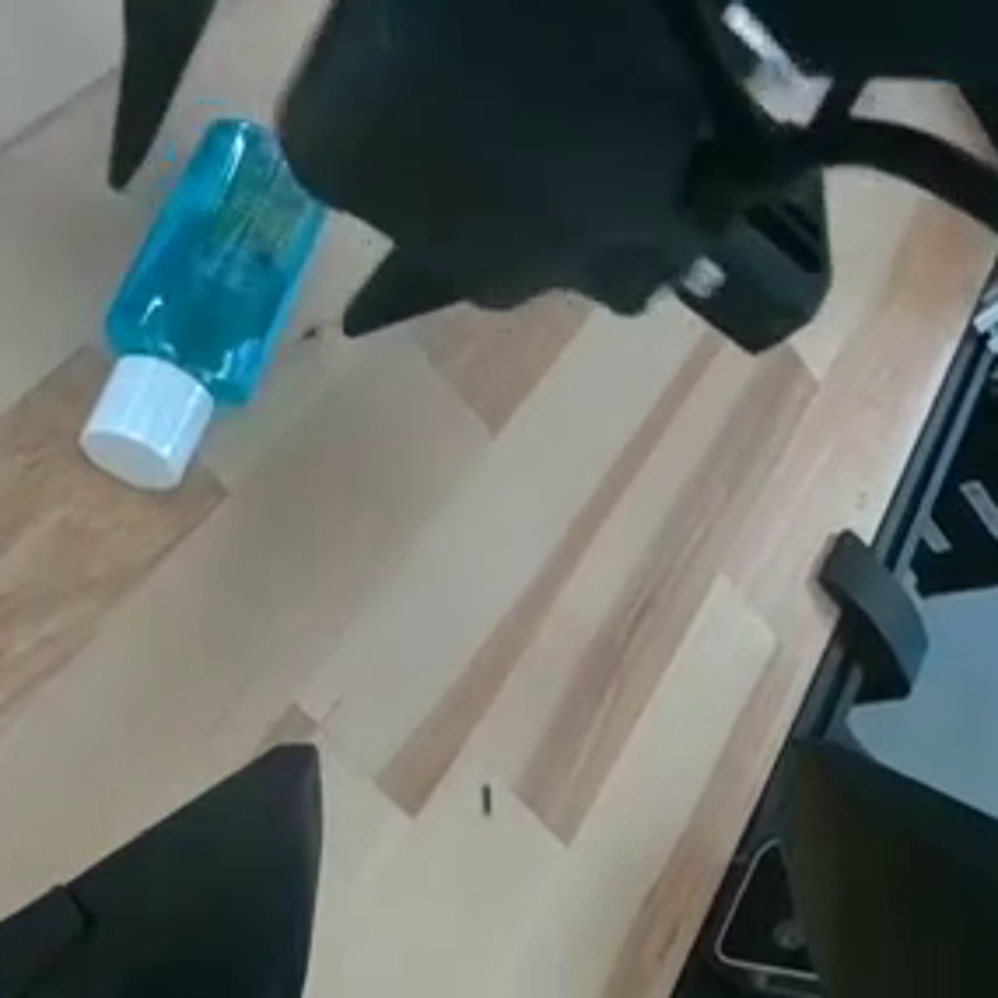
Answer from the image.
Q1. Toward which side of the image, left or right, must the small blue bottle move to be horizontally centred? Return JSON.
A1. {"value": "right"}

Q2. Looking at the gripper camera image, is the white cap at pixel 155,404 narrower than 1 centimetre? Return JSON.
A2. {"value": false}

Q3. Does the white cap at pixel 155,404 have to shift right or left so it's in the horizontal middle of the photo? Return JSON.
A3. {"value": "right"}

